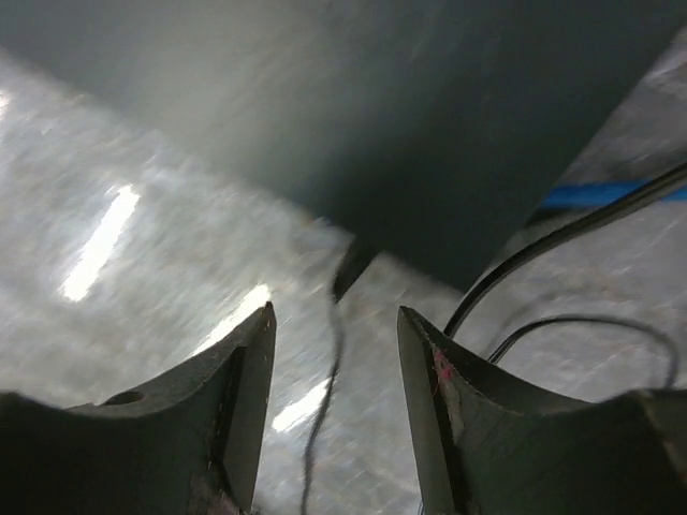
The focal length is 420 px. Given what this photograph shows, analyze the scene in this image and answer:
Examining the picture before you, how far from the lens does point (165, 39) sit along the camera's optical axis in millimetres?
96

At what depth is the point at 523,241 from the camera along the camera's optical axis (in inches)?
5.54

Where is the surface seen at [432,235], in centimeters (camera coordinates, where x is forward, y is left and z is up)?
(11.0, -2.4, 0.6)

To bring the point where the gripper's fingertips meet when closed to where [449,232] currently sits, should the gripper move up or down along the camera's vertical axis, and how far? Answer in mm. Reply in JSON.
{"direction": "up", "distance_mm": 27}

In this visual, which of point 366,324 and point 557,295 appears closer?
point 557,295

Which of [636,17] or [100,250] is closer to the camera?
[636,17]

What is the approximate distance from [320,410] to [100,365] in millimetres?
117

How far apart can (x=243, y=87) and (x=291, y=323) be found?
0.105 m

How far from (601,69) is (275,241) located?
4.39 inches

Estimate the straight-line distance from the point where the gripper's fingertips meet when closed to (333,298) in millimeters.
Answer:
19

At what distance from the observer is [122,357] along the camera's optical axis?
0.690 ft

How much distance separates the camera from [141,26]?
9.6 centimetres

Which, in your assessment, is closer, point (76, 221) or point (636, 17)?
point (636, 17)

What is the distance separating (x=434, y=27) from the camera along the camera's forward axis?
0.277 ft

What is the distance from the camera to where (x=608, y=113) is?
0.087 metres

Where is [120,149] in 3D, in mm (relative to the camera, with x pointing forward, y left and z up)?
(148, 78, 39)

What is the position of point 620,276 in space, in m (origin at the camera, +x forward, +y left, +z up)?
(0.141, -0.095, -0.006)

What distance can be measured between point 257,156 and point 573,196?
0.095m

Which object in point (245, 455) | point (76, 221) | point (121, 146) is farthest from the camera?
point (76, 221)

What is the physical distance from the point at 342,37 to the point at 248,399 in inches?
3.37

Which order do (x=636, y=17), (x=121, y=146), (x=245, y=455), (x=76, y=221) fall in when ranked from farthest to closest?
1. (x=76, y=221)
2. (x=121, y=146)
3. (x=245, y=455)
4. (x=636, y=17)

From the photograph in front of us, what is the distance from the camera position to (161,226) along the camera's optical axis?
163mm

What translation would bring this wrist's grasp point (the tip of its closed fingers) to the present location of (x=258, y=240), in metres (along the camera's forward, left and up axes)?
(0.010, 0.029, 0.027)

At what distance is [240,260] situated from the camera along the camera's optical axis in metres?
0.165

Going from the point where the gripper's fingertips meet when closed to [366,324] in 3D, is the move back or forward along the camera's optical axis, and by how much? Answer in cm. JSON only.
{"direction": "forward", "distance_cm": 2.3}

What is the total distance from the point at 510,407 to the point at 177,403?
52 mm

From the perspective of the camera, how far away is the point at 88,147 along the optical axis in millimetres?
150
